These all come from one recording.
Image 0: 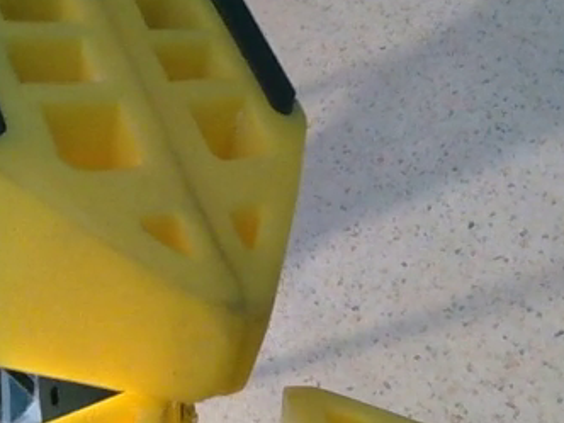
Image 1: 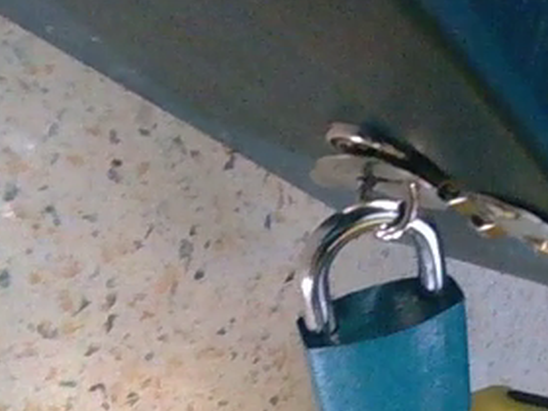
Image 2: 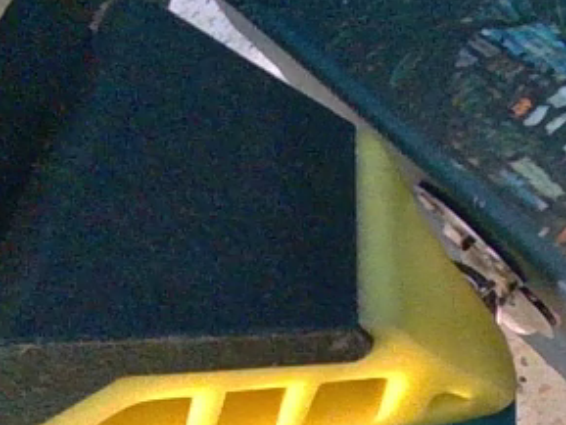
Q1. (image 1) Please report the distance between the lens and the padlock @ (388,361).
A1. 107 mm

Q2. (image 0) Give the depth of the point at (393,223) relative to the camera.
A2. 385 mm

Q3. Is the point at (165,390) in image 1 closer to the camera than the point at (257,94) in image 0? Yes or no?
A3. no

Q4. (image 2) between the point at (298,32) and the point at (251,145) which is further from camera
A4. the point at (298,32)

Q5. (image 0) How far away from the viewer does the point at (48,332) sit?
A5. 76 mm

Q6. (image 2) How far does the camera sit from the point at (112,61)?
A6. 88 mm

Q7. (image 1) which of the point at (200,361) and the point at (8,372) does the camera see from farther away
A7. the point at (200,361)

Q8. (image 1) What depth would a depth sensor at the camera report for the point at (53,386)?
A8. 124 mm

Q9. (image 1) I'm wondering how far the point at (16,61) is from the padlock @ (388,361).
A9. 65 mm

